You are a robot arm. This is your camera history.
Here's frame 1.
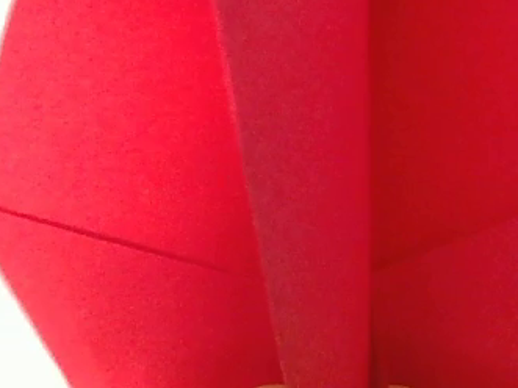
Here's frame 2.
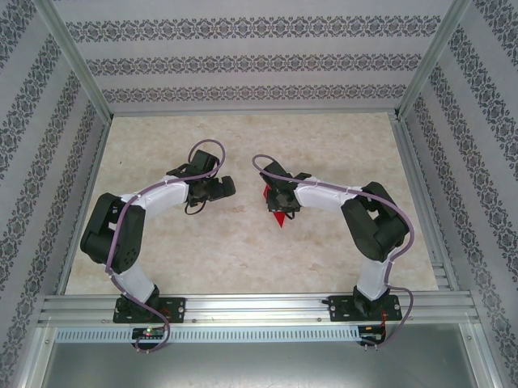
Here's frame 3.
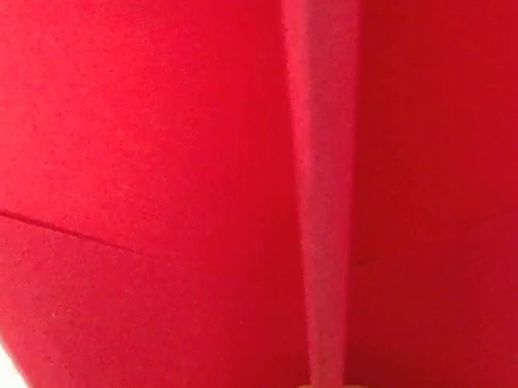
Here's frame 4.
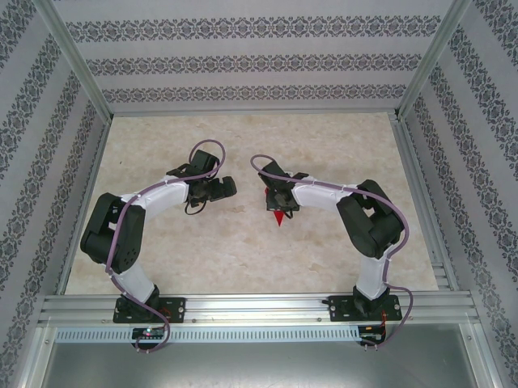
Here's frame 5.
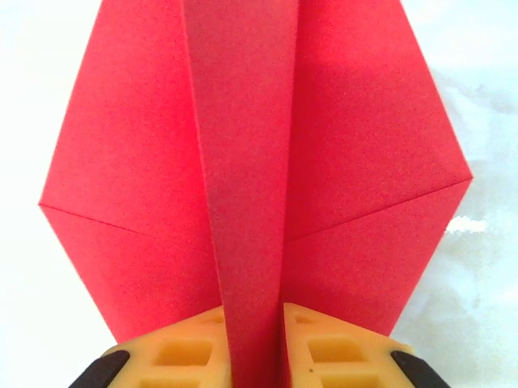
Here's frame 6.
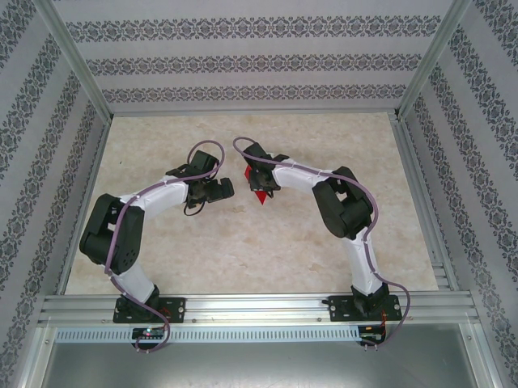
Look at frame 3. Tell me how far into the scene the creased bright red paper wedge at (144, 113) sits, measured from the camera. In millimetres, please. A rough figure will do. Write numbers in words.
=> Ninety-seven millimetres
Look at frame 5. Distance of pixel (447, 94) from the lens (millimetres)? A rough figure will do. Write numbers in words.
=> Eighty-eight millimetres
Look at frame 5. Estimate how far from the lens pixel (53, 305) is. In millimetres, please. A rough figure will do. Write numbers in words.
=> One hundred millimetres
